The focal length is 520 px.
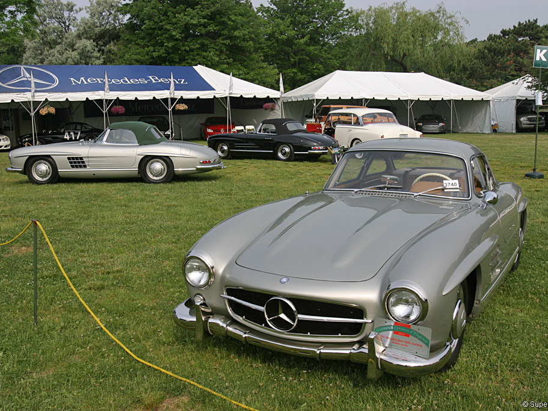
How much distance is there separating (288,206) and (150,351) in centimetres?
166

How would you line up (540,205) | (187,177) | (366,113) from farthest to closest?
(366,113)
(187,177)
(540,205)

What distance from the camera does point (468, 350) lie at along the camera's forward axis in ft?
11.8

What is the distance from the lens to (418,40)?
43038mm

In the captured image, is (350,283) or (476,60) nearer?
(350,283)

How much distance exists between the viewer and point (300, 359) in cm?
356

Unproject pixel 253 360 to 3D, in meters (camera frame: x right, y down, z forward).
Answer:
(-0.14, 1.06, 3.55)

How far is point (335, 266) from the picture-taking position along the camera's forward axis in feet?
10.7

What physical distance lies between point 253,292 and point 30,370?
1614 mm

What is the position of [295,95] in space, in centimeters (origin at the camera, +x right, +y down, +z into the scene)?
(130, -656, 3108)

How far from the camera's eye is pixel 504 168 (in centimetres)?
1399

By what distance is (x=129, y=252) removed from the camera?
623 centimetres

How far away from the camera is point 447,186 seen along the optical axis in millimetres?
4481

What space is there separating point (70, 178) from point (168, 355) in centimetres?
997

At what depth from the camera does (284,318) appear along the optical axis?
10.5 feet

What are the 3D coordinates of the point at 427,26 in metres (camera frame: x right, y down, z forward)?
(12.65, -14.74, 42.79)

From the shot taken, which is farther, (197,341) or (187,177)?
(187,177)

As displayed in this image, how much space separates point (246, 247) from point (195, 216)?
4504 mm

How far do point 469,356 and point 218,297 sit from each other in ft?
5.73

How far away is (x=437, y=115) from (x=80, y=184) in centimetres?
2674

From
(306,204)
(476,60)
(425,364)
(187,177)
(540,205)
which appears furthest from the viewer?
(476,60)

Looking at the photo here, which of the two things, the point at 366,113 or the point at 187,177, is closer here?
the point at 187,177

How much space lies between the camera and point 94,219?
809 cm
